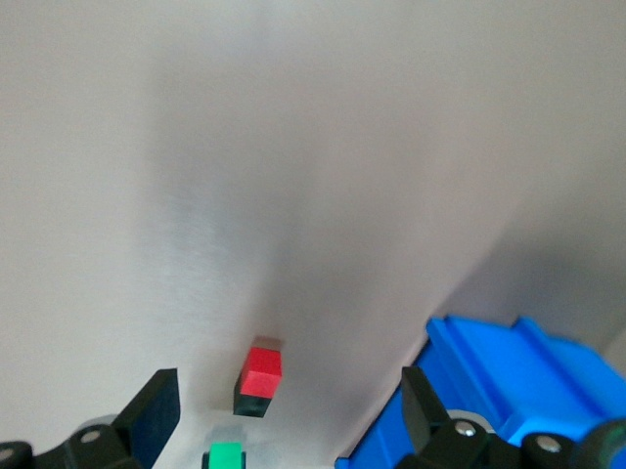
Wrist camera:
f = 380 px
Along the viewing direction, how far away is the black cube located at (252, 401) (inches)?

16.4

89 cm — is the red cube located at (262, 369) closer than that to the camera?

Yes

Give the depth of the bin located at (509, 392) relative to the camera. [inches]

13.3

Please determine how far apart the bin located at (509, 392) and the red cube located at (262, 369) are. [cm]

23.7

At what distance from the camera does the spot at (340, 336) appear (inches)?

16.8

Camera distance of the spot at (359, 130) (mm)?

312

